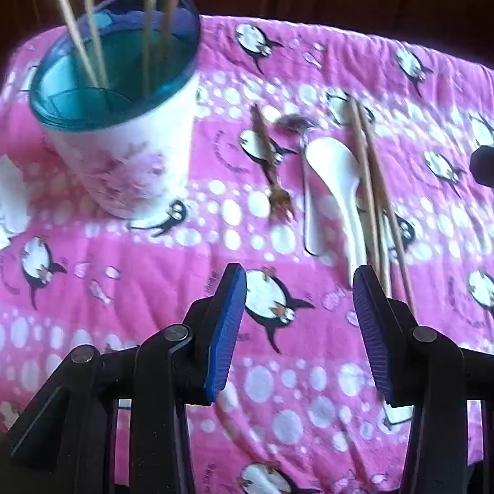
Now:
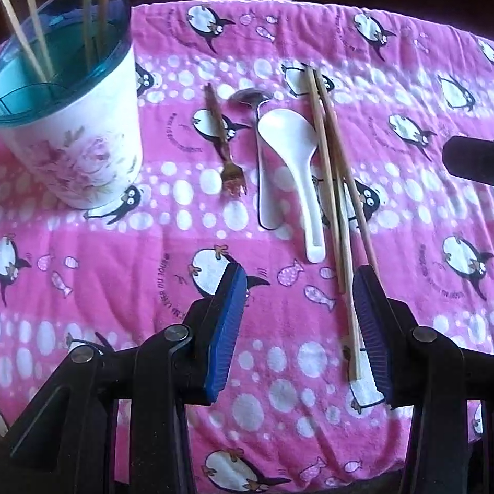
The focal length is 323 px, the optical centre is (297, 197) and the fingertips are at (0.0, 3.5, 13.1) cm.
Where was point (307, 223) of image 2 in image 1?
[351, 252]
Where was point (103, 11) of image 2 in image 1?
[167, 22]
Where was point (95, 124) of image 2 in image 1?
[159, 140]
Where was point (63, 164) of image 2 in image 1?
[118, 175]
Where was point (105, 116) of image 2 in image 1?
[169, 132]
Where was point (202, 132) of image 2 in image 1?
[250, 153]
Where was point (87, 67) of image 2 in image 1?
[144, 77]
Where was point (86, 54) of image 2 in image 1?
[144, 64]
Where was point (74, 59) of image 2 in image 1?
[132, 67]
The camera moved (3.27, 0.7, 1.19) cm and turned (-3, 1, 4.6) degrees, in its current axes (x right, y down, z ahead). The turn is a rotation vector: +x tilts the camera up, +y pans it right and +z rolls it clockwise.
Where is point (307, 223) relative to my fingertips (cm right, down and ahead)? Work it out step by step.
In image 1: (351, 252)
Lens distortion: small
Corrected for the turn = (351, 252) rotated by (3, -1, -4.6) degrees = (348, 230)
Disparity in x = 348 - 307 = 41 px
Pixels from centre = 348 - 297 = 51 px
Depth = (focal length * move right - pixels from centre * move ahead) / disparity = (323 * 3.27 - 51 * 1.19) / 41 = (1056.21 - 60.69) / 41 = 995.52 / 41 = 24.3 cm
Right of the camera = (x - centre x) * depth / focal length = (307 - 297) * 24.3 / 323 = 0.8 cm
Down from the camera = (y - centre y) * depth / focal length = (223 - 197) * 24.3 / 323 = 2.0 cm
Offset = (right, down, depth) - fingertips = (0.8, 2.0, 24.3) - (0.0, 3.5, 13.1) = (0.8, -1.5, 11.2) cm
Between the fingers? no
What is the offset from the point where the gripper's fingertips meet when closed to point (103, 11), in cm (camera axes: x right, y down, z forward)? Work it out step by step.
In image 1: (167, 22)
Lens distortion: too large to triangulate
Estimated depth ~ 16.5 cm
Right of the camera ~ -13.4 cm
Down from the camera ~ -12.9 cm
Offset = (right, down, depth) - fingertips = (-13.4, -12.9, 16.5) - (0.0, 3.5, 13.1) = (-13.4, -16.4, 3.4) cm
Between the fingers? no
